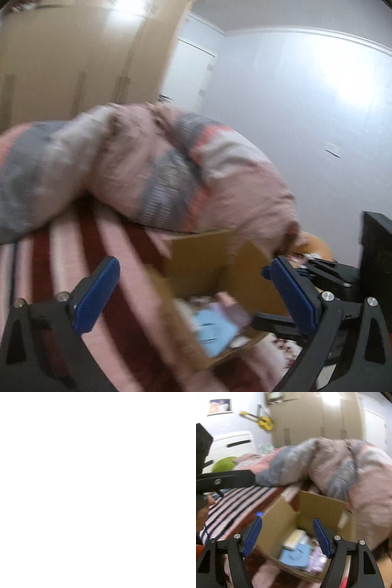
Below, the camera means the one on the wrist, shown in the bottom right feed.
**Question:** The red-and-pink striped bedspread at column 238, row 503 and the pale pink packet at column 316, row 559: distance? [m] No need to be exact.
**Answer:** 0.54 metres

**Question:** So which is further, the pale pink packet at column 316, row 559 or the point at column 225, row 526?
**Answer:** the point at column 225, row 526

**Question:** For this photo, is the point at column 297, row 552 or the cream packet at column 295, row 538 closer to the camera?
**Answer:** the point at column 297, row 552

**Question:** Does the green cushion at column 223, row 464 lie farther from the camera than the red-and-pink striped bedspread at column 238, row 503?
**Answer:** yes

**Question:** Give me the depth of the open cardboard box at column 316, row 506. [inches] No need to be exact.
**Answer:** 10 inches

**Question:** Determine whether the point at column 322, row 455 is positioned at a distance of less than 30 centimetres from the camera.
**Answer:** no

